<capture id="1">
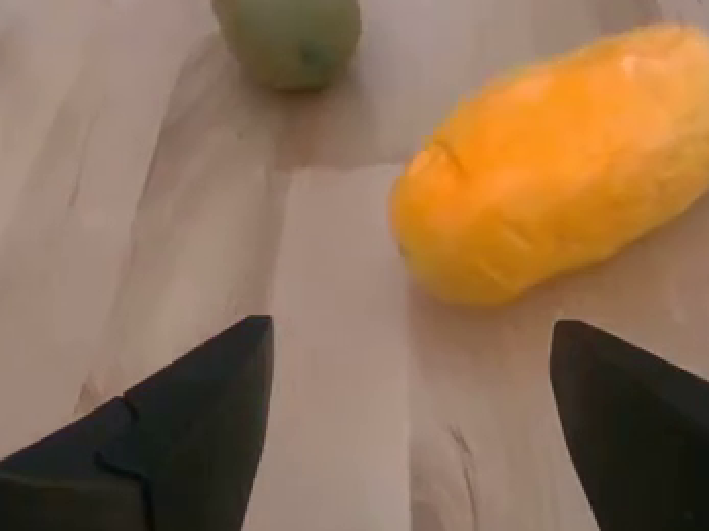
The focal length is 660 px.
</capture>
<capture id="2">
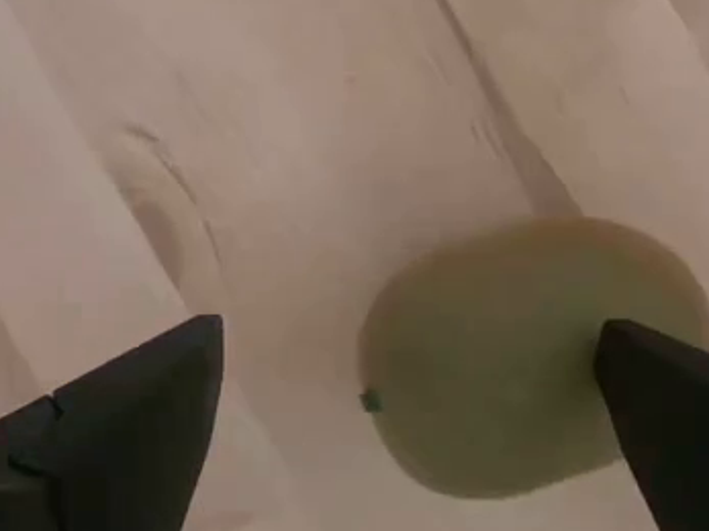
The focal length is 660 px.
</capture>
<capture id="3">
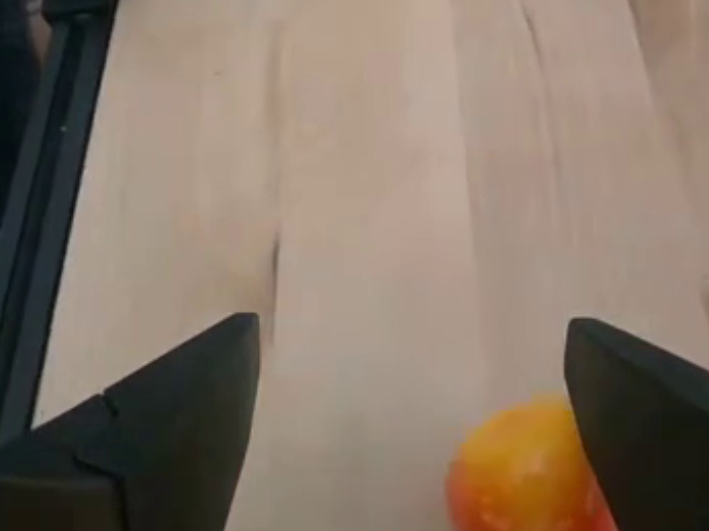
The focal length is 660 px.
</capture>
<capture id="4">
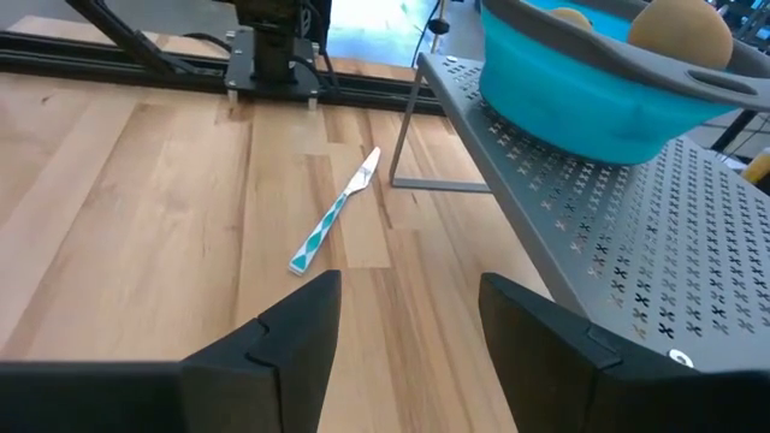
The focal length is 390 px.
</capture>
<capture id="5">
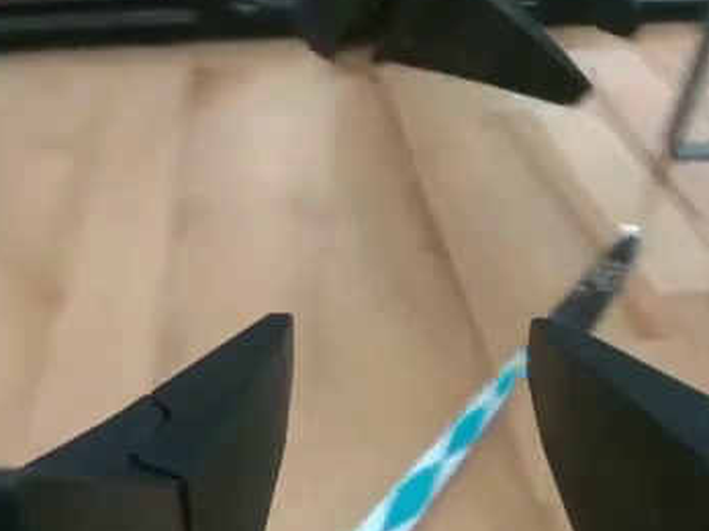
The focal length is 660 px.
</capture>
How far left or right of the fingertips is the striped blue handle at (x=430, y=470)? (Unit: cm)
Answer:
1.4 cm to the right
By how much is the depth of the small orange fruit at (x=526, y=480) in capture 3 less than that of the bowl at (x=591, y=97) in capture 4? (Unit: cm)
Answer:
10.9 cm
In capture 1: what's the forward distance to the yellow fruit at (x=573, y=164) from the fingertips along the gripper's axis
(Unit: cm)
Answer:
5.2 cm
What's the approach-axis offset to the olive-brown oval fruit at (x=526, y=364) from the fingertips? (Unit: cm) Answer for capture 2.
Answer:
1.5 cm
